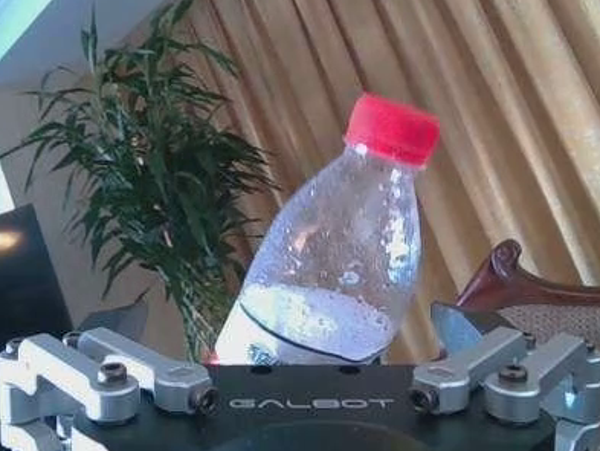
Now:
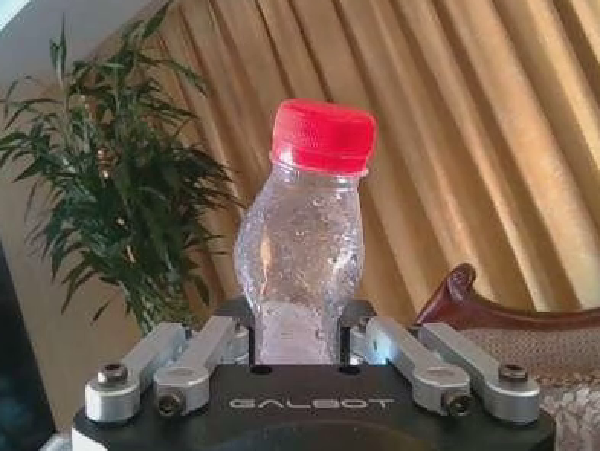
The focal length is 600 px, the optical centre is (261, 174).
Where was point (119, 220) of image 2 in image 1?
[156, 207]
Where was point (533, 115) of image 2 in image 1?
[576, 84]
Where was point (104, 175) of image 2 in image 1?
[139, 161]
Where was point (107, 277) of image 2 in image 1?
[146, 263]
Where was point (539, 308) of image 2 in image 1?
[587, 282]
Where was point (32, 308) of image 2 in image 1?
[74, 295]
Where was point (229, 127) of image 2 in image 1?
[262, 110]
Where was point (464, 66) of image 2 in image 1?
[502, 37]
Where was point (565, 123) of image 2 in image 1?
out of view
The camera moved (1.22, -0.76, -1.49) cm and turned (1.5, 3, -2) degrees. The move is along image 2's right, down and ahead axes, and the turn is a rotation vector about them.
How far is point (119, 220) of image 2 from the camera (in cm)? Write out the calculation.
Same point in image 1: (156, 207)
Lens distortion: small
With the camera's turn undone = (156, 207) rotated by (-1.5, -3, 2) degrees = (122, 219)
Parallax in x = 122 - 119 = 3 px, too small to triangulate
Depth by eye ≈ 204.1 cm
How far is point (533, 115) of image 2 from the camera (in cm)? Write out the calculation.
Same point in image 1: (576, 84)
Lens distortion: small
With the camera's turn undone = (576, 84) rotated by (-1.5, -3, 2) degrees = (539, 112)
Parallax in x = 539 - 533 = 6 px, too small to triangulate
Depth by eye ≈ 194.9 cm
